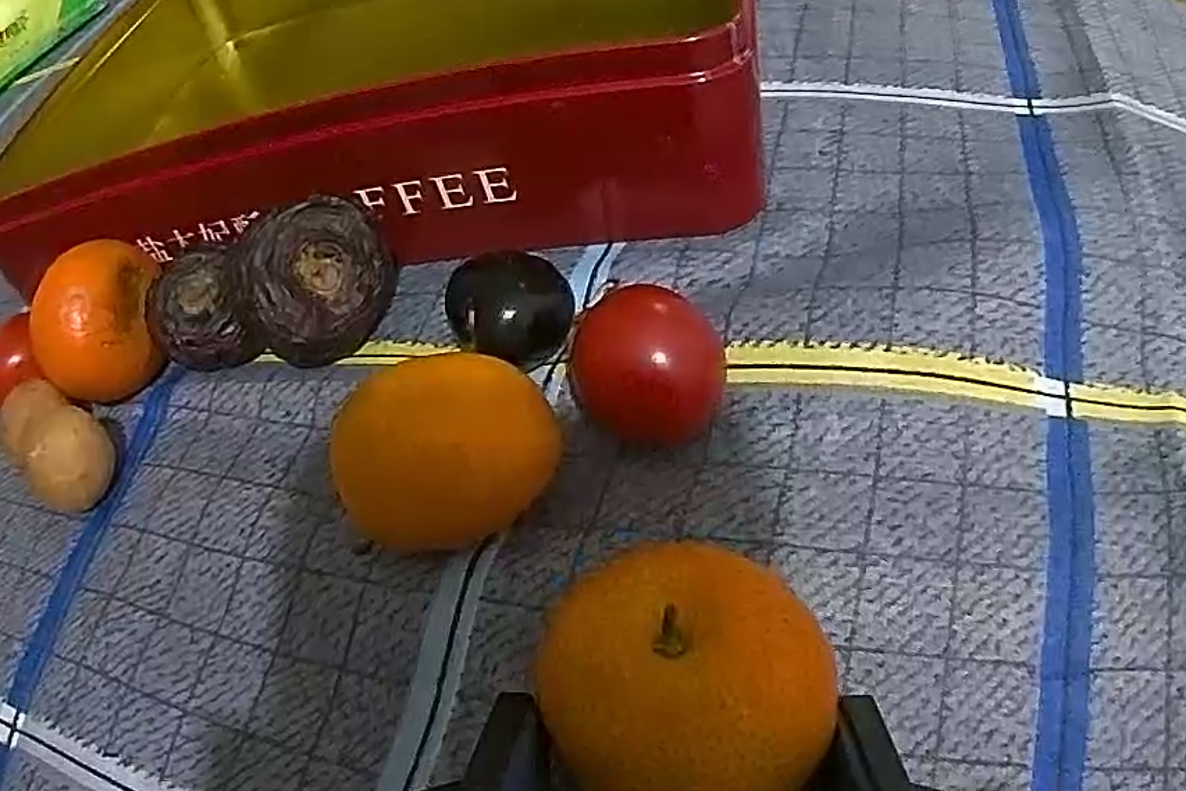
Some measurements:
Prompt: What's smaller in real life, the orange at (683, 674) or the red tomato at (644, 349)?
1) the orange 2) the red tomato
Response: 2

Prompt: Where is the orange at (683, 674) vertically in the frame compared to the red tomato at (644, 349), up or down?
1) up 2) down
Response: 2

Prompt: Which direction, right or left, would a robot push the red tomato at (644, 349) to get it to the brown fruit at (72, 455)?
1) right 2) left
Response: 2

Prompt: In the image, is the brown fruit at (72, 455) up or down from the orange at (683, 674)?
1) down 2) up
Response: 2

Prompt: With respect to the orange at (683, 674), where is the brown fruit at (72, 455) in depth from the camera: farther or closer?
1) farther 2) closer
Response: 1

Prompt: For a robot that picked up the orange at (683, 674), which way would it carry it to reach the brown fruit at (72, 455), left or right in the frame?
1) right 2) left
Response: 2

